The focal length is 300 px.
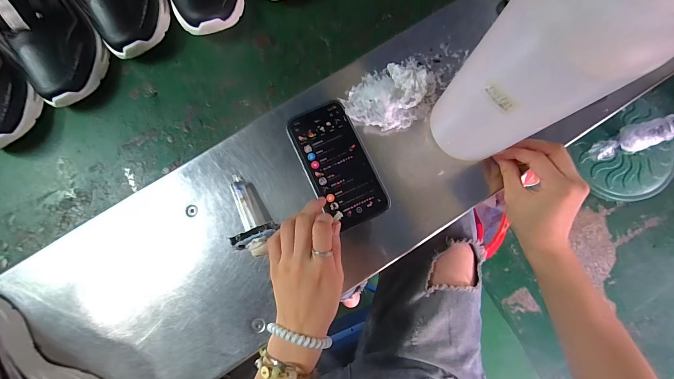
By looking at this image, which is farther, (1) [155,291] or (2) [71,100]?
(2) [71,100]

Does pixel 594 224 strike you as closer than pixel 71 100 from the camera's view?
No

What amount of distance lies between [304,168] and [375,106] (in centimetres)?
11.4

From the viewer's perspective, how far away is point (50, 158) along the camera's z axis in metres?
0.402

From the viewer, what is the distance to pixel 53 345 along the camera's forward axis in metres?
0.338

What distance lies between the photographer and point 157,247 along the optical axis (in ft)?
1.185

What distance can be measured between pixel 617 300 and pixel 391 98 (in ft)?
4.296

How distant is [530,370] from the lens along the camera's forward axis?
1027mm

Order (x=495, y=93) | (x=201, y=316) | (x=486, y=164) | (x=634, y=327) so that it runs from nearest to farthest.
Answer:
(x=495, y=93) → (x=201, y=316) → (x=486, y=164) → (x=634, y=327)

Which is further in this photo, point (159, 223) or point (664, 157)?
point (664, 157)

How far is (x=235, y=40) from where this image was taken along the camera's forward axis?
425mm

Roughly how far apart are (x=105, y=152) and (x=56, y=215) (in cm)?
9.9

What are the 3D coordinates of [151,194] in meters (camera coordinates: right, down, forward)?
(-0.224, 0.006, 0.366)

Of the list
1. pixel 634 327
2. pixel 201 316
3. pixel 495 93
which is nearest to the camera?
pixel 495 93

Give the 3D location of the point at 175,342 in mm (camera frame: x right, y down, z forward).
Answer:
(-182, 173, 341)

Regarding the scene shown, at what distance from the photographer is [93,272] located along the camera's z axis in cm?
35.8

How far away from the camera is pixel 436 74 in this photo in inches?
15.14

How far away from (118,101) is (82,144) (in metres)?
0.073

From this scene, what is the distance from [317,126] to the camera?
365 millimetres

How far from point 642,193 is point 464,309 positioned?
3.937ft

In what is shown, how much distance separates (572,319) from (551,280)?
42mm

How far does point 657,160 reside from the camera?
1132 mm

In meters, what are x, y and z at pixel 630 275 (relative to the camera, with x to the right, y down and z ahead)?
(1.063, 0.313, 1.096)
